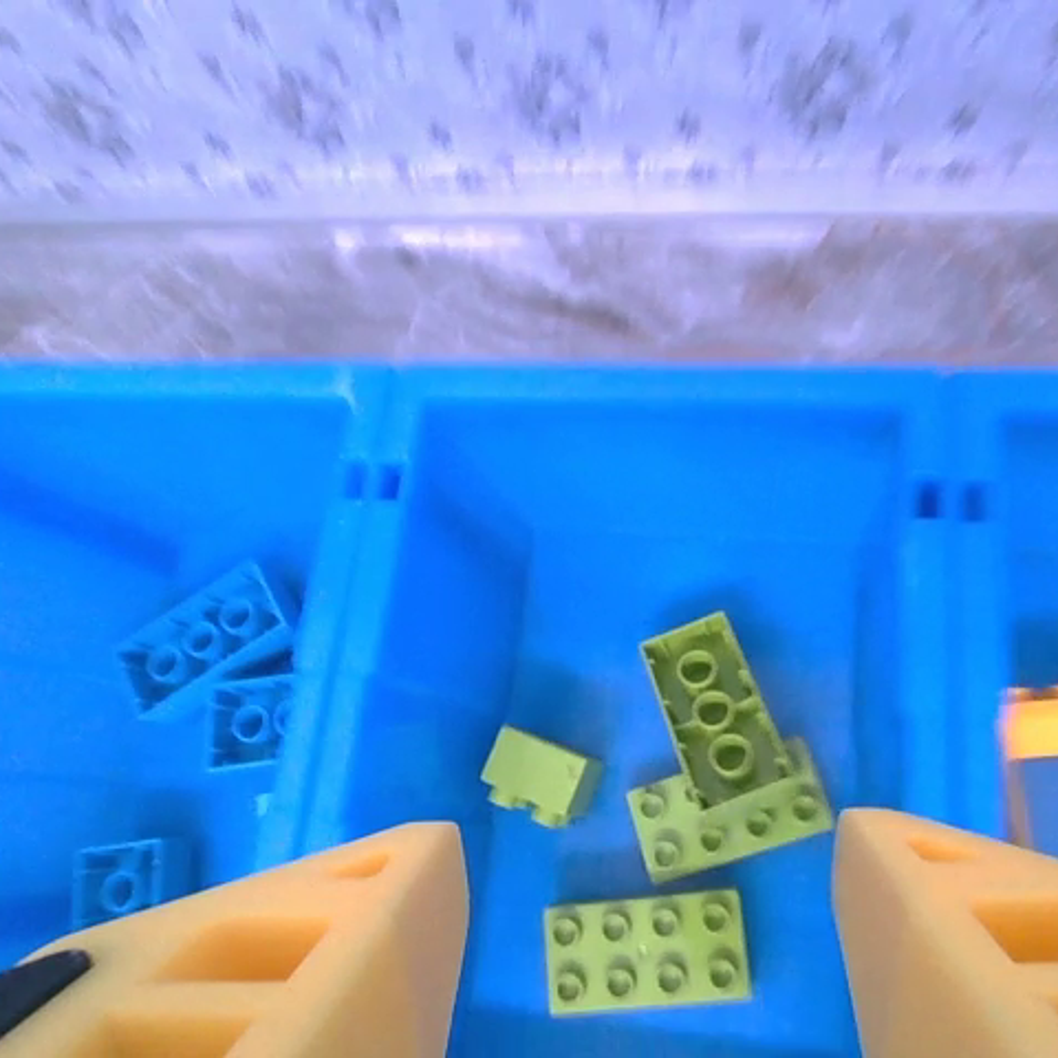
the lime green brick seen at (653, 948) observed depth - 26.9 centimetres
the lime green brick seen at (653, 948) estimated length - 6.4 centimetres
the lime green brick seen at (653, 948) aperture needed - 3.1 centimetres
